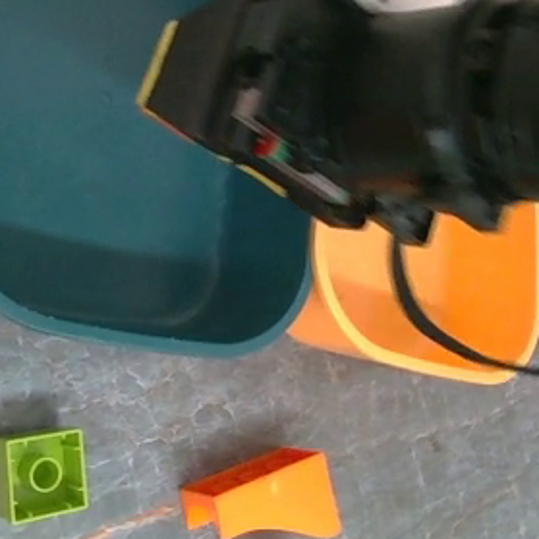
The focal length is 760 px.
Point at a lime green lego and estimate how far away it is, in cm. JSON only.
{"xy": [39, 468], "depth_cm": 30.6}
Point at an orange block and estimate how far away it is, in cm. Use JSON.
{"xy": [279, 491], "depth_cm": 34.3}
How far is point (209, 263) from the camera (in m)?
0.380
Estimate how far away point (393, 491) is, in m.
0.417
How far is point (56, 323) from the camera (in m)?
0.268
